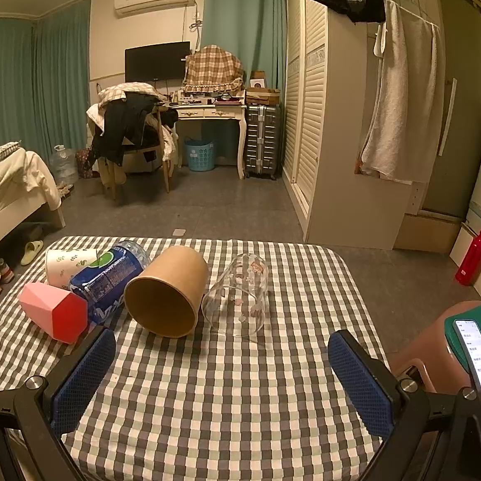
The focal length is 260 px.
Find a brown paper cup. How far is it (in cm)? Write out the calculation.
Location: (164, 298)
Edges: (154, 332), (175, 246)
Span in the image = sqrt((175 - 154)^2 + (332 - 246)^2) = 89 px
Physical span: about 11.0 cm
Depth = focal length * physical span / span in the image = 260 * 11.0 / 89 = 32.1 cm
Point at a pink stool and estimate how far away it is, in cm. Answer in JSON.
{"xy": [429, 354], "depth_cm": 34.0}
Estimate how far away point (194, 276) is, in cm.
29.0
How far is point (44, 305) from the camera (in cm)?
24.3
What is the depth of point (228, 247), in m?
0.452
